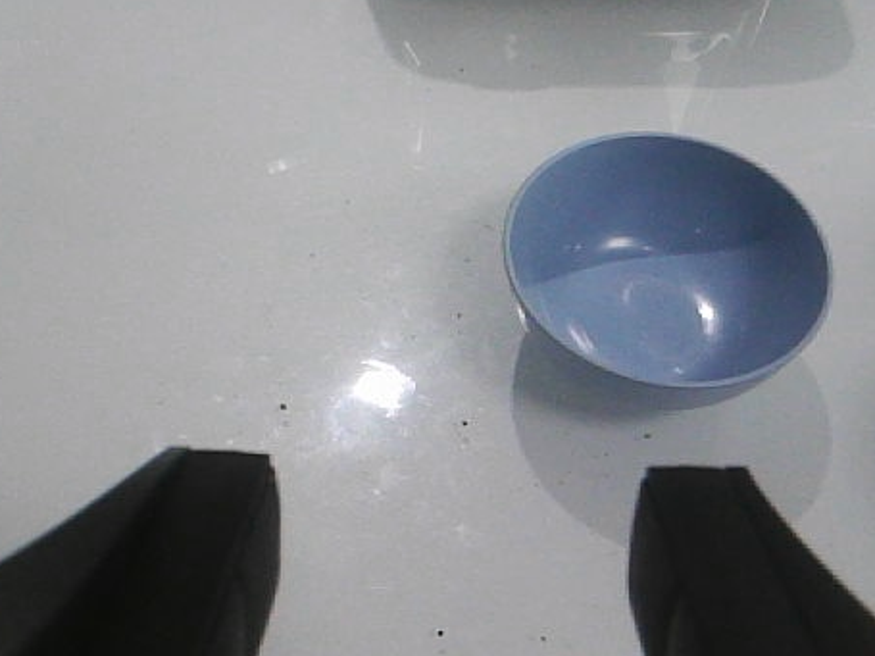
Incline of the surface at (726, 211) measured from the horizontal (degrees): 66°
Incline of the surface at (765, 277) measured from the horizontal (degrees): 60°
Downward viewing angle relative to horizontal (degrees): 56°
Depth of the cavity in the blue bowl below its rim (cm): 5 centimetres
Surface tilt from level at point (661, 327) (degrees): 2°
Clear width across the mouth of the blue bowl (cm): 12 centimetres
